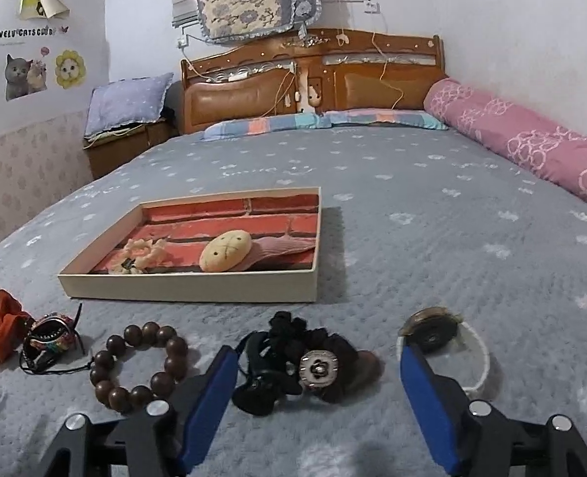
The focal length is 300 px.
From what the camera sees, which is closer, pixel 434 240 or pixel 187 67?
pixel 434 240

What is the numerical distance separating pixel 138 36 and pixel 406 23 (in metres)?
1.987

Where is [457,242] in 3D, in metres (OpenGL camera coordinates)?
(0.201, -0.002, -0.336)

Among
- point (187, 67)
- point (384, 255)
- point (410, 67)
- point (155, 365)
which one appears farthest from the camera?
point (187, 67)

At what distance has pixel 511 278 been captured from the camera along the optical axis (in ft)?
0.848

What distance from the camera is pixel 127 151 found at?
70.08 inches

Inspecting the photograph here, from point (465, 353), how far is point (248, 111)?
1.914 m

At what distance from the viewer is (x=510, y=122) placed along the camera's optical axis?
84.4 centimetres

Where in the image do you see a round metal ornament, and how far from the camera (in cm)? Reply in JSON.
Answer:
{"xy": [312, 363], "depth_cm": 16.8}

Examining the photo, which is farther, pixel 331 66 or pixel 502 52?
pixel 331 66

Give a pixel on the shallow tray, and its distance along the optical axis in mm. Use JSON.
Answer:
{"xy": [189, 287], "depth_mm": 281}

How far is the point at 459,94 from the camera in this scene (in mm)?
1316

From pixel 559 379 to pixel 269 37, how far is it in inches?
86.67

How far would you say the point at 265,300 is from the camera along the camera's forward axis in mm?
277

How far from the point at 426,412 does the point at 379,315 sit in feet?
0.569

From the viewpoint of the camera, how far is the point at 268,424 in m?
0.165

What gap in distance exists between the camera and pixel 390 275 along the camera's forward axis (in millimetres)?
294

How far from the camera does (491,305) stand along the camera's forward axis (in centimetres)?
22.9

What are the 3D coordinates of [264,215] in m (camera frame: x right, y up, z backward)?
(-0.045, 0.036, -0.467)

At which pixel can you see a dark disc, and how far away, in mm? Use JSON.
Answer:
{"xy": [433, 328], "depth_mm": 190}
